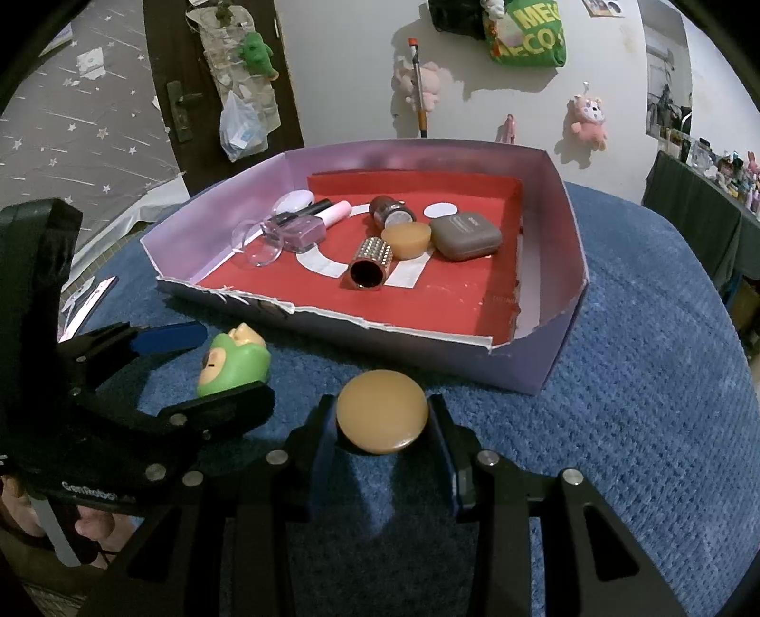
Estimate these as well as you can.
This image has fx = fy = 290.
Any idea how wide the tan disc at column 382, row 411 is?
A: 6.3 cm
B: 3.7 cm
B

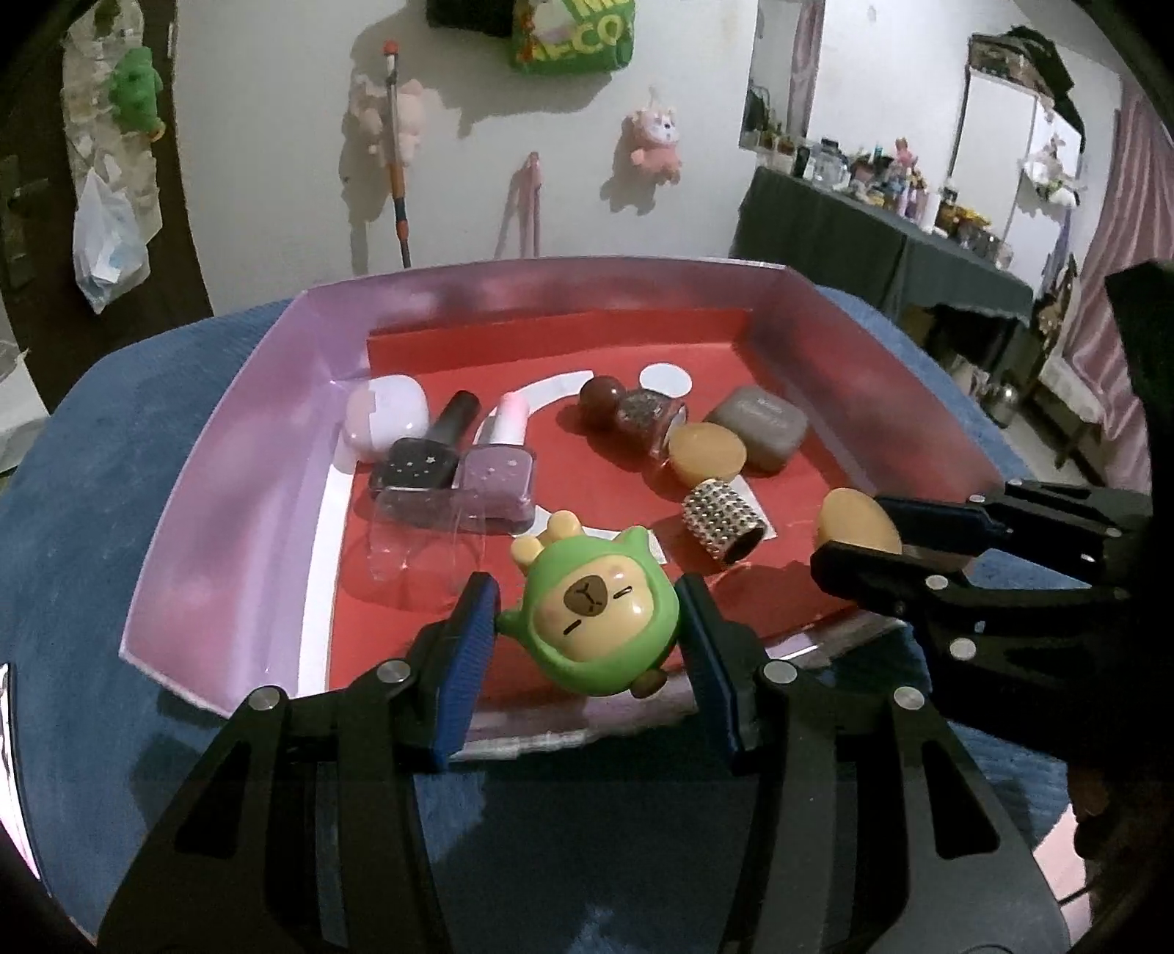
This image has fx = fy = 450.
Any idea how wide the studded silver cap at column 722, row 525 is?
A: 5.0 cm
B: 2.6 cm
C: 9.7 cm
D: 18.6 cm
B

